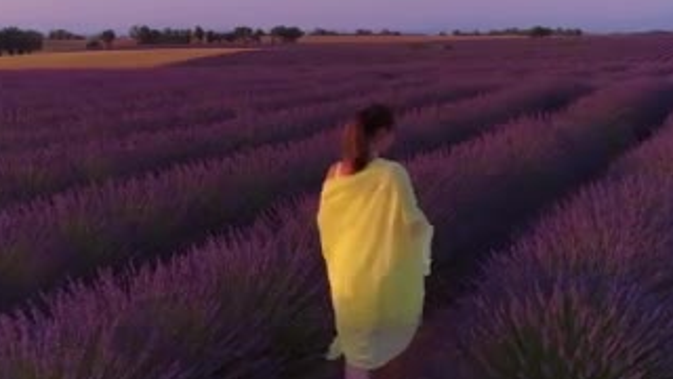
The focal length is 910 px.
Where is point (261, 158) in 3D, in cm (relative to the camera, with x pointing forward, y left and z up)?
(742, 61, 25)

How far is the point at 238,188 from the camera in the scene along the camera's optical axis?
6.72 meters

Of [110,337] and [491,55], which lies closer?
[110,337]

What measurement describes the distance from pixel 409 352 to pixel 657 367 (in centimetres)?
155

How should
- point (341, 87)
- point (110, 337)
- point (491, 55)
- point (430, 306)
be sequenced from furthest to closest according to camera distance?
point (491, 55) → point (341, 87) → point (430, 306) → point (110, 337)

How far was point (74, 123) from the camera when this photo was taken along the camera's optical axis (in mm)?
12638

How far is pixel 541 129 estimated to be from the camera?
30.0ft

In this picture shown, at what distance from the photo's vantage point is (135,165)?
846 cm

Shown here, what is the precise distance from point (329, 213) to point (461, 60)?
37.6m

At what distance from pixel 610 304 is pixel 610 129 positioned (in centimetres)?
796

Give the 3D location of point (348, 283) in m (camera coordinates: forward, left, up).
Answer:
(3.46, -0.04, -0.35)

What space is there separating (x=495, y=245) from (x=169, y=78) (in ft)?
70.1

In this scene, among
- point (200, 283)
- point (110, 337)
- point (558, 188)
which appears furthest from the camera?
point (558, 188)

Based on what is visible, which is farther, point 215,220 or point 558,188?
point 558,188

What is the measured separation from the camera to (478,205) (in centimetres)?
620

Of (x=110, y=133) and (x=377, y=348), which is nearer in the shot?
(x=377, y=348)

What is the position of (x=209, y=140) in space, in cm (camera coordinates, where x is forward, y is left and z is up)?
(992, 140, 54)

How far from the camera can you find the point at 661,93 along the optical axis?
1701 centimetres

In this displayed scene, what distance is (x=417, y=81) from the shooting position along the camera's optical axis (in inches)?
880

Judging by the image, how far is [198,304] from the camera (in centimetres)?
369

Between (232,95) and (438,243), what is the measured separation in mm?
12826

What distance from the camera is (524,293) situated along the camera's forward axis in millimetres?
3898

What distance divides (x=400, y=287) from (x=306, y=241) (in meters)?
1.27
